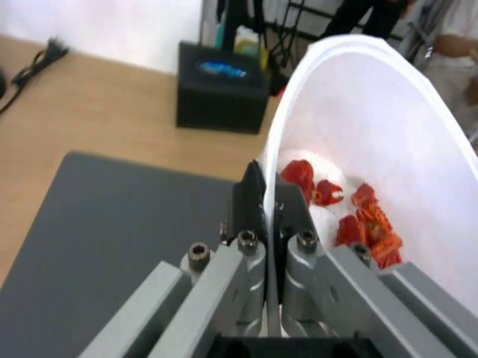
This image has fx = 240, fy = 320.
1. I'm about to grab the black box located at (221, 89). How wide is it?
7.9 in
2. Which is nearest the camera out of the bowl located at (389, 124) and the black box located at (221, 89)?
the bowl
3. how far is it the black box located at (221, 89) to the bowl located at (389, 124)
14.4 in
